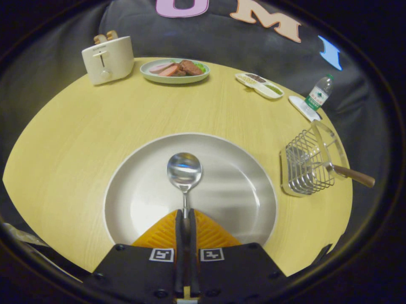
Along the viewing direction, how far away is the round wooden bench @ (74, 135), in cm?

about 19.2 centimetres

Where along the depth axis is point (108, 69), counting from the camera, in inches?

about 10.0 inches

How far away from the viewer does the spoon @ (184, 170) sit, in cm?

about 17.6 centimetres

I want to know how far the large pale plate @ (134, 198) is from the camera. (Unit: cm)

about 15.0 centimetres

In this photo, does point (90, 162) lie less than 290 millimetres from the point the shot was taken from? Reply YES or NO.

YES

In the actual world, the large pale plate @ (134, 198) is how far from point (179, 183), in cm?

about 6.4 centimetres

